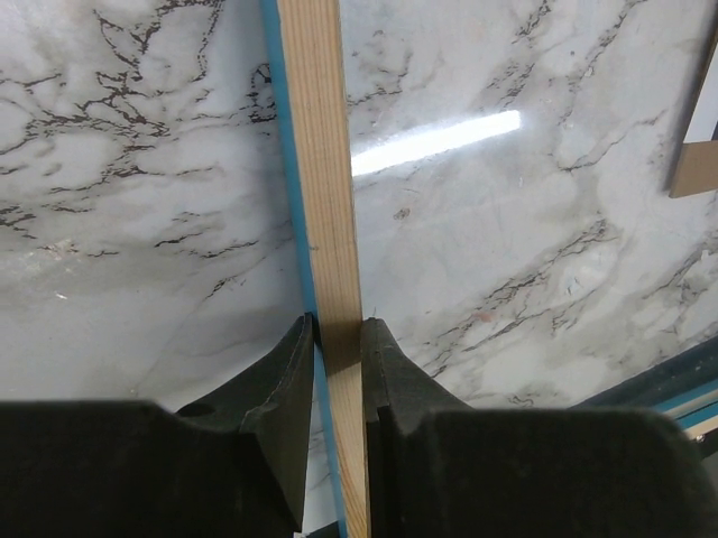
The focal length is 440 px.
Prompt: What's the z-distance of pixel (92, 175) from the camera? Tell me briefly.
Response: About 4.5 in.

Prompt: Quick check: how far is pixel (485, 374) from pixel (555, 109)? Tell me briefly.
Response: It's about 4.8 in.

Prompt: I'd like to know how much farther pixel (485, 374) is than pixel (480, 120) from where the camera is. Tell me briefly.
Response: Just about 2.4 in.

